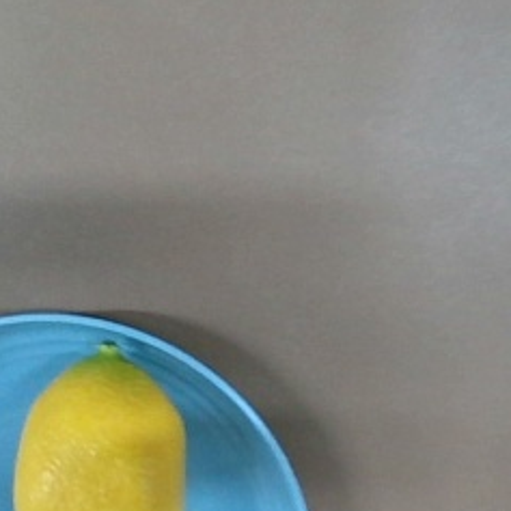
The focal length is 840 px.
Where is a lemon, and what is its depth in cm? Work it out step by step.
Pixel: (100, 477)
Endpoints: (16, 471), (186, 471)
Apparent size = 186 − 16 = 170 px
Physical size ≈ 5.9 cm
Distance from the camera = focal length × physical size ÷ apparent size = 840 × 5.9 ÷ 170 = 29.2 cm
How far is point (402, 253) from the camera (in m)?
0.325
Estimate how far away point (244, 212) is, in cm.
32.5
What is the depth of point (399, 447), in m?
0.339
